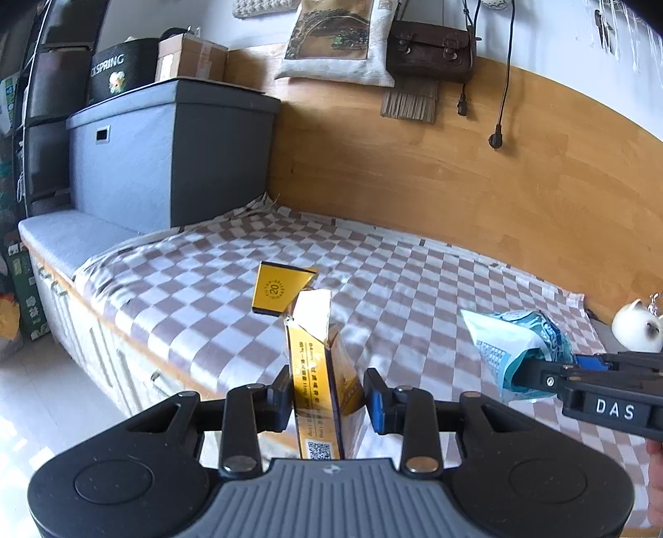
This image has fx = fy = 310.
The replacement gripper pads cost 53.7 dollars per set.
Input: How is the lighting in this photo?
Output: The scene is brightly lit, with a glare on the floor at the left.
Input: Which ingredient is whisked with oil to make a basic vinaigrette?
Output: vinegar
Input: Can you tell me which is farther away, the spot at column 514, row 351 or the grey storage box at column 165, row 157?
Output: the grey storage box
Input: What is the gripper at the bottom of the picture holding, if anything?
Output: an opened yellow and white carton
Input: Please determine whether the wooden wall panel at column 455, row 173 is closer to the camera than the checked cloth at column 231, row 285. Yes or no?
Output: no
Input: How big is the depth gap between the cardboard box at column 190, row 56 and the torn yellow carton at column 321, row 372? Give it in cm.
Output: 49 cm
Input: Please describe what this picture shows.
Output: Two black grippers hold packaging, one a yellow carton and the other a blue and white packet, in front of a bed with a checkered cover and a wooden panel behind it.
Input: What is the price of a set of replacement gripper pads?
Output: 53.7 dollars
